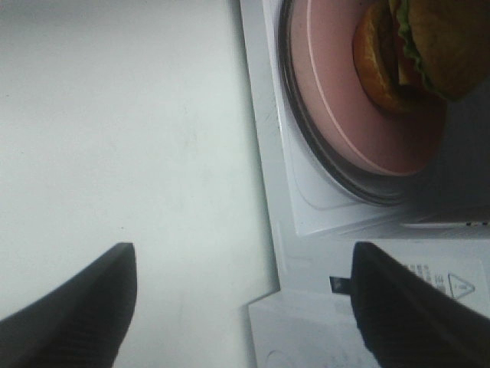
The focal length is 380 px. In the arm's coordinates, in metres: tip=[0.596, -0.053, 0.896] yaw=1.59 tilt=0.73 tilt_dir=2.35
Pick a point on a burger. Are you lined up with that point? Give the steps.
Burger: pixel (429, 45)
Spot straight below the gripper: (107, 239)
Gap right in the image ≈ 0.207 m
Gap up in the image ≈ 0.146 m
Image right, in the arm's axes = (cos(yaw), sin(yaw)) = (cos(1.59), sin(1.59)) = (-0.019, 1.000)
Image up, in the arm's axes = (-sin(yaw), cos(yaw)) = (-1.000, -0.019)
Move = gap right * image right + gap up * image up = 0.207 * (-0.019, 1.000) + 0.146 * (-1.000, -0.019) = (-0.150, 0.204) m
New position = tip + move = (0.596, -0.053) + (-0.150, 0.204) = (0.446, 0.151) m
Distance to move = sqrt((-0.150)^2 + 0.204^2) = 0.253 m
Lined up (within 0.02 m)? 0.253 >= 0.02, so no
